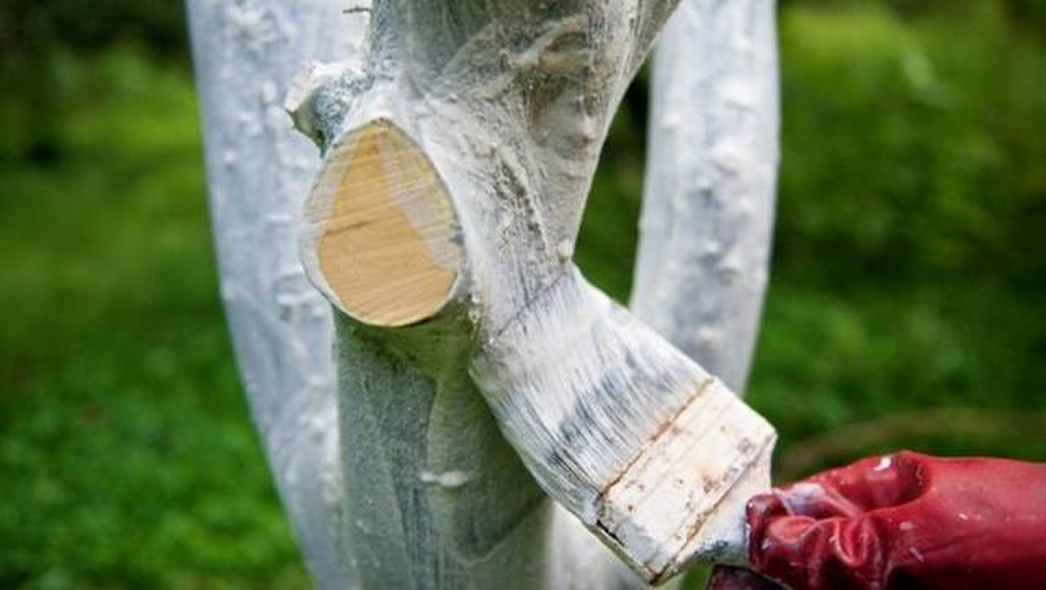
In camera coordinates, the tree rings on cut wood has a depth of 1046 mm.
The depth of pixel (214, 115) is 1359 mm.
Pixel (675, 136) is more remote from the camera than pixel (710, 415) by 223 mm.
Pixel (579, 419) has a depth from the camera of 1112 mm.
A string stretched from the tree rings on cut wood at pixel (383, 229) to pixel (214, 115) would measure 342 mm.
